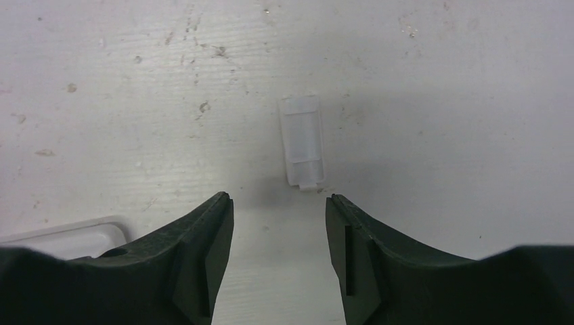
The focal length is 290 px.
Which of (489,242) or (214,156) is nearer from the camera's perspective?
(214,156)

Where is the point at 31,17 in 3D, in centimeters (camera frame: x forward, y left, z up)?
(16.2, 14.1, 8.1)

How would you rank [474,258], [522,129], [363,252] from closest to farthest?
[363,252] < [522,129] < [474,258]

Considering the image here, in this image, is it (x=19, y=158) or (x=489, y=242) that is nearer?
(x=19, y=158)

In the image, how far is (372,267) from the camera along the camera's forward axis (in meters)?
0.08

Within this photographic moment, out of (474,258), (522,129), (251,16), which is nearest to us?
(251,16)

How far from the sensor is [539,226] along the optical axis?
20.4cm

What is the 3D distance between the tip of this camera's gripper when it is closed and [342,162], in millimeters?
58

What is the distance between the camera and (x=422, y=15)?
6.69 inches

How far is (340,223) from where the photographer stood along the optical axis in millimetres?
114

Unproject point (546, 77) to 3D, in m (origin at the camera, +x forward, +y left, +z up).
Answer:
(0.181, -0.163, 0.053)

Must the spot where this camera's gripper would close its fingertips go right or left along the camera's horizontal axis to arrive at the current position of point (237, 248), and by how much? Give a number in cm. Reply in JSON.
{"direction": "left", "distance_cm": 2.9}

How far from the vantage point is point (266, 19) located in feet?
0.55

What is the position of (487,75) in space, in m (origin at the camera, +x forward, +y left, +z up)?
(0.179, -0.125, 0.053)

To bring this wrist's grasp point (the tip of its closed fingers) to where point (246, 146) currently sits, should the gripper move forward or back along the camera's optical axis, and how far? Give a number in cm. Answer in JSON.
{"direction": "forward", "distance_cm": 3.4}

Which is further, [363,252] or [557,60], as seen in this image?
[557,60]

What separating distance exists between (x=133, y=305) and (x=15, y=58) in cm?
18.9

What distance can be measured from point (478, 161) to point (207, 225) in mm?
179

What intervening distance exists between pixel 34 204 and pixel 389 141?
23.1 cm

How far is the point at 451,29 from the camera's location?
172 mm

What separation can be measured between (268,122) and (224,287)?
0.12 m

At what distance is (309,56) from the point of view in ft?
0.57

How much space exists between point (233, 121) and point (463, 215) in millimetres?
167

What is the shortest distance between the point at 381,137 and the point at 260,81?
0.08 meters

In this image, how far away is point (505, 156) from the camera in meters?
0.19

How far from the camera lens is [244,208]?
0.632 feet

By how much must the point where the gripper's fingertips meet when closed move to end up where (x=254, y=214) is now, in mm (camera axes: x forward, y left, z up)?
(44, 17, -16)
